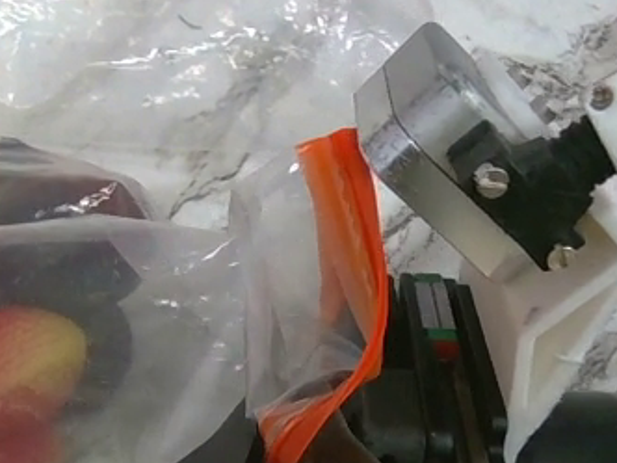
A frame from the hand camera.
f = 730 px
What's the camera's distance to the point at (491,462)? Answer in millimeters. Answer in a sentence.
The depth of the point at (491,462) is 136 millimetres.
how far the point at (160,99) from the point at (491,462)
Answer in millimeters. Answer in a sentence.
Between the point at (160,99) and the point at (491,462), the distance is 231 millimetres.
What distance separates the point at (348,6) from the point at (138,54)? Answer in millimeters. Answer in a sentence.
From the point at (348,6) to the point at (138,54) it is 104 millimetres.
